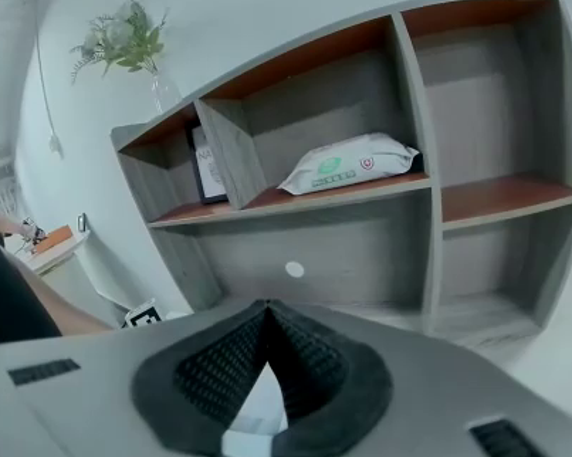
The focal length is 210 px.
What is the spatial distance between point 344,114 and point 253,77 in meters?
0.176

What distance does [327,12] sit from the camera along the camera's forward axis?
0.860 feet

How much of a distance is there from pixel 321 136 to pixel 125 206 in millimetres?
826

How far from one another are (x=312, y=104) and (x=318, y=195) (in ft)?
0.610

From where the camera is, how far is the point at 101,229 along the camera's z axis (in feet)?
3.151

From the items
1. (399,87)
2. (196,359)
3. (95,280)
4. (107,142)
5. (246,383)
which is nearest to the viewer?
(196,359)

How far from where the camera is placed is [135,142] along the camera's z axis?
0.412 metres

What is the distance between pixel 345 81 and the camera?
322mm

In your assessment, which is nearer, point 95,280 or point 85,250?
point 85,250

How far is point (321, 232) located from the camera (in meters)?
0.488

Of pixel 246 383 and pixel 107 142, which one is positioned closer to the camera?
pixel 246 383

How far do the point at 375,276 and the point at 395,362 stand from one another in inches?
18.89

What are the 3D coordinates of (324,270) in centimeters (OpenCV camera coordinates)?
(9.5, 10.4, 53.6)

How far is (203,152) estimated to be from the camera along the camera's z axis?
1.522 ft

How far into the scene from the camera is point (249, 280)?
2.140 ft

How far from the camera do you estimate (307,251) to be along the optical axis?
0.527 m

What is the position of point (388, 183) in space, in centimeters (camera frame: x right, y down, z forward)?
(13.8, -5.7, 27.3)

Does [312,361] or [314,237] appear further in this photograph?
[314,237]

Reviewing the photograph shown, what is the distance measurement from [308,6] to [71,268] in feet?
4.061

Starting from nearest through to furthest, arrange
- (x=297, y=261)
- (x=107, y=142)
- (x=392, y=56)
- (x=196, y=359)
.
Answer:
(x=196, y=359), (x=392, y=56), (x=297, y=261), (x=107, y=142)

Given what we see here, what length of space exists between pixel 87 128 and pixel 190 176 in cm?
66.2

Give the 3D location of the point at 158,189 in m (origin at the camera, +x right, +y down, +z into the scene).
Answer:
(-0.361, -0.102, 0.539)

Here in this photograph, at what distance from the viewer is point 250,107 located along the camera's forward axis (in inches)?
15.71
